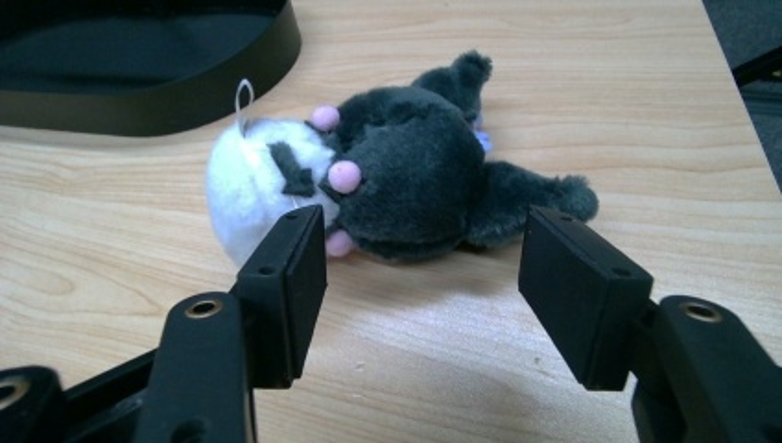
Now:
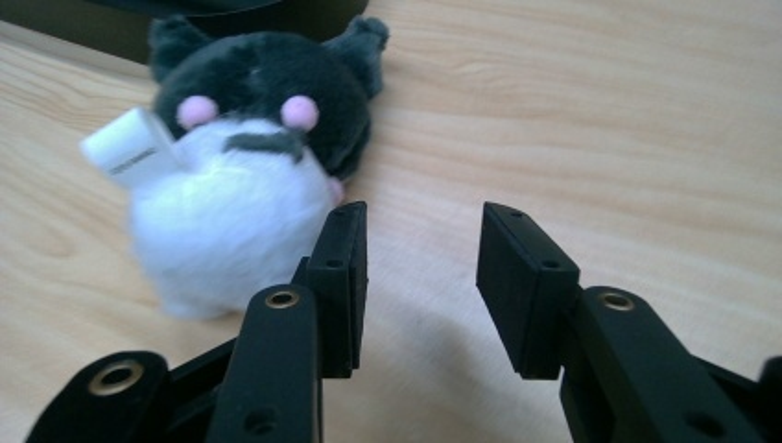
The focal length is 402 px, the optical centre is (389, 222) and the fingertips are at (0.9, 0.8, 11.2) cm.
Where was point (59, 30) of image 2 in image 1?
[48, 123]
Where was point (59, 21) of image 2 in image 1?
[47, 115]
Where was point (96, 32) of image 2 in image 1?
[77, 118]
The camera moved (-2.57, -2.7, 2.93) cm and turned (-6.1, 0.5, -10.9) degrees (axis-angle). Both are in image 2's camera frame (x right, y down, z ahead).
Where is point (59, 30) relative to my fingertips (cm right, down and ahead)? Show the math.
Same point in image 1: (48, 123)
Lens distortion: small
Corrected for the turn = (48, 123) rotated by (6.1, -0.5, 10.9) degrees = (58, 8)
Disparity in y = 8 - 30 = -22 px
Pixels from centre = 8 - 222 = -214 px
Depth = (focal length * move down - pixels from centre * move ahead) / disparity = (402 * (-2.7) - (-214) * 2.93) / (-22) = (-1085.4 - (-627.02)) / (-22) = -458.38 / (-22) = 20.8 cm
Right of the camera ≈ -17.2 cm
Down from the camera ≈ -10.0 cm
From the fingertips = (right, down, depth) - fingertips = (-17.2, -10.0, 20.8) - (0.9, 0.8, 11.2) = (-18.1, -10.8, 9.6) cm
Is that point where the fingertips would close? no
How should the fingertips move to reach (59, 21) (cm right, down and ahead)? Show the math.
Same point in image 1: (47, 115)
Lens distortion: small
Corrected for the turn = (47, 115) rotated by (6.1, -0.5, 10.9) degrees = (58, -1)
Disparity in y = -1 - 21 = -22 px
Pixels from centre = -1 - 222 = -223 px
Depth = (focal length * move down - pixels from centre * move ahead) / disparity = (402 * (-2.7) - (-223) * 2.93) / (-22) = (-1085.4 - (-653.39)) / (-22) = -432.01 / (-22) = 19.6 cm
Right of the camera ≈ -16.3 cm
Down from the camera ≈ -9.9 cm
From the fingertips = (right, down, depth) - fingertips = (-16.3, -9.9, 19.6) - (0.9, 0.8, 11.2) = (-17.2, -10.7, 8.4) cm
Is that point where the fingertips would close? no
